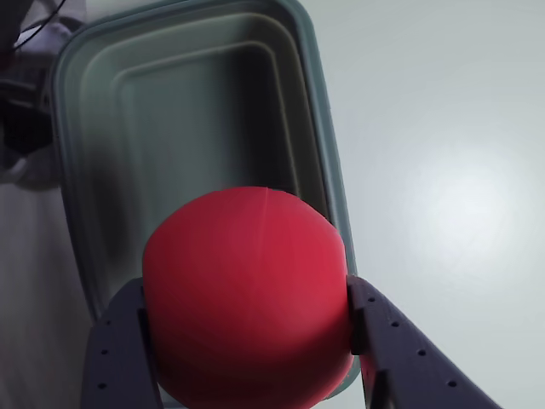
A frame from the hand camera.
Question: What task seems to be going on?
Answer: The gripper seems to be placing a red object into a container or lifting it out.

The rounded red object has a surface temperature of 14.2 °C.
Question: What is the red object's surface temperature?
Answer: The red object's surface temperature is 14.2 °C.

Question: How much extra distance from the camera does pixel <469, 73> have compared with pixel <86, 131>?
Answer: 4.2 centimetres

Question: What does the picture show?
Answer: A dark gripper holds a rounded red object above a grey-green rectangular container on a white surface.

Question: Of the two, pixel <175, 21> and pixel <262, 57>, which is closest to the camera?
Answer: Pixel <175, 21>

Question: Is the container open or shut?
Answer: The container is open.

